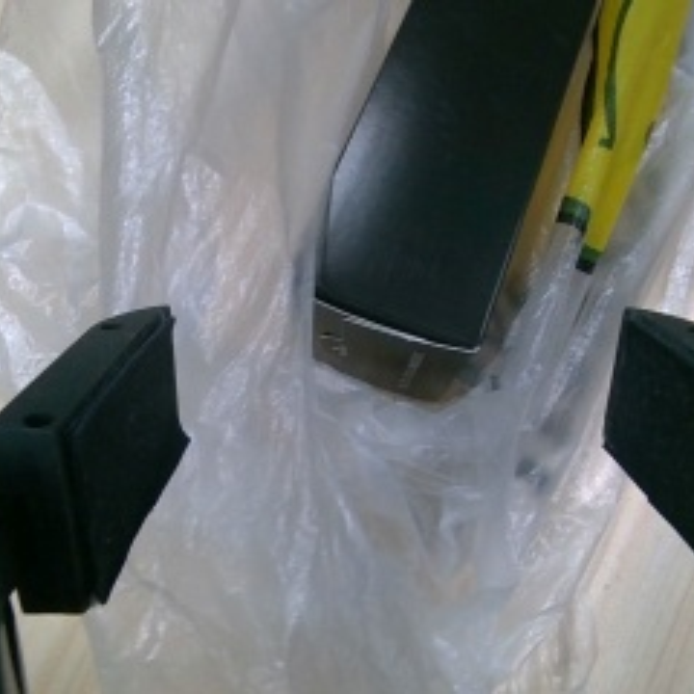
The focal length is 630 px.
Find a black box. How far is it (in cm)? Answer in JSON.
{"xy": [440, 200], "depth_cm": 15.5}
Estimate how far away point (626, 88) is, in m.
0.156
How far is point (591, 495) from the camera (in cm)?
18.8
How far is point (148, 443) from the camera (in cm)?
8.9
